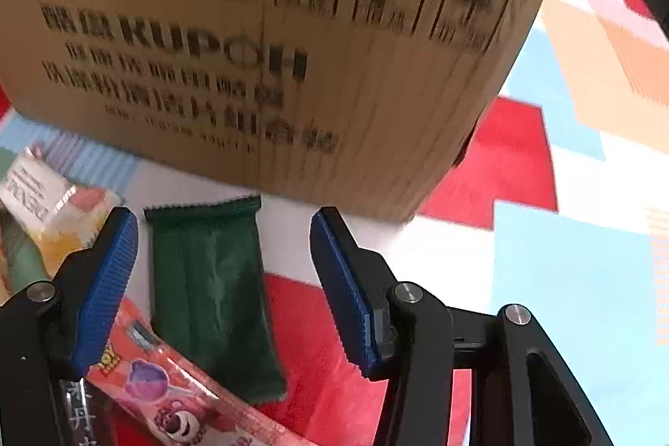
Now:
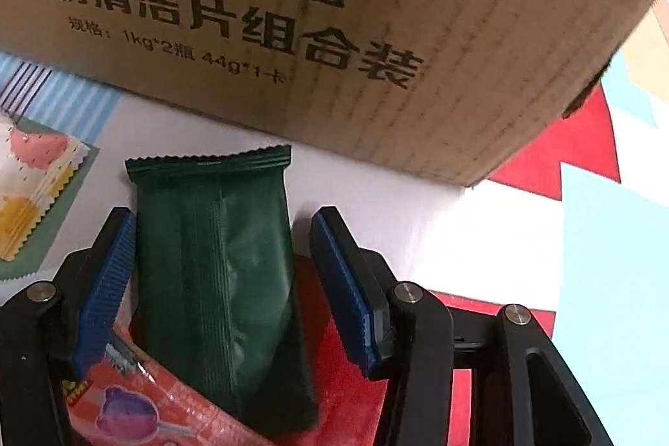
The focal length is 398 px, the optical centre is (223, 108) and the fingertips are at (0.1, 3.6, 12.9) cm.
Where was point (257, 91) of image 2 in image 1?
[238, 158]
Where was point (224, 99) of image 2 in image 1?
[215, 163]
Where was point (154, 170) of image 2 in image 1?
[164, 215]
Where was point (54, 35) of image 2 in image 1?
[91, 116]
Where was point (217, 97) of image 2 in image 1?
[210, 162]
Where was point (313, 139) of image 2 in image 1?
[280, 190]
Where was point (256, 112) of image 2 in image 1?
[238, 172]
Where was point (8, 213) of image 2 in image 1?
[60, 243]
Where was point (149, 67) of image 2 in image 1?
[162, 141]
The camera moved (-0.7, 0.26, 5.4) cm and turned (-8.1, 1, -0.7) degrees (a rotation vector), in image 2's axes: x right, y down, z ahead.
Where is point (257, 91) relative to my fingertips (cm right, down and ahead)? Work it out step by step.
Match in image 1: (238, 158)
Lens distortion: small
With the camera's turn undone = (238, 158) rotated by (8.1, -1, 0.7) degrees = (231, 102)
Disparity in x = 231 - 257 = -26 px
Pixels from centre = 231 - 223 = 8 px
Depth = (focal length · move right - pixels from centre · move ahead) / disparity = (398 · (-0.7) - 8 · 5.4) / (-26) = (-278.6 - 43.2) / (-26) = -321.8 / (-26) = 12.4 cm
Right of the camera = (x - centre x) · depth / focal length = (257 - 223) · 12.4 / 398 = 1.1 cm
Down from the camera = (y - centre y) · depth / focal length = (91 - 108) · 12.4 / 398 = -0.5 cm
Offset = (right, down, depth) - fingertips = (1.1, -0.5, 12.4) - (0.1, 3.6, 12.9) = (1.0, -4.1, -0.5) cm
Between the fingers? no
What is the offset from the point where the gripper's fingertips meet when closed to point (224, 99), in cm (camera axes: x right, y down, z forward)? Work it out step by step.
Match in image 1: (215, 163)
Lens distortion: small
With the camera's turn undone = (215, 163) rotated by (8.1, -1, 0.7) degrees = (208, 106)
Disparity in x = 208 - 224 = -16 px
Pixels from centre = 208 - 223 = -15 px
Depth = (focal length · move right - pixels from centre · move ahead) / disparity = (398 · (-0.7) - (-15) · 5.4) / (-16) = (-278.6 - (-81)) / (-16) = -197.6 / (-16) = 12.3 cm
Right of the camera = (x - centre x) · depth / focal length = (224 - 223) · 12.3 / 398 = 0.0 cm
Down from the camera = (y - centre y) · depth / focal length = (99 - 108) · 12.3 / 398 = -0.3 cm
Offset = (right, down, depth) - fingertips = (0.0, -0.3, 12.3) - (0.1, 3.6, 12.9) = (-0.1, -3.9, -0.6) cm
Between the fingers? no
